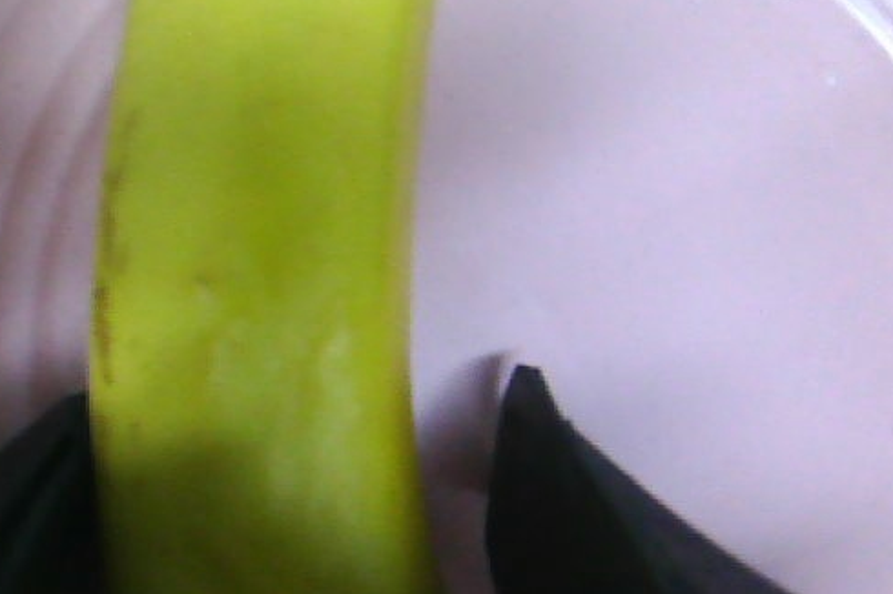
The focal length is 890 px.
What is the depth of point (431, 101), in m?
0.142
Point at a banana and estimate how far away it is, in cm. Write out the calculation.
Location: (270, 330)
Edge pixels: (93, 325), (408, 304)
Size in the image = √((408 - 93)² + (325 - 304)²) = 316 px
Actual size ≈ 3.5 cm
Distance from the camera = focal length · actual size / size in the image = 890 · 3.5 / 316 = 9.9 cm
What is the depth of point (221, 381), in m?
0.095
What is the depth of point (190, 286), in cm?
9.6
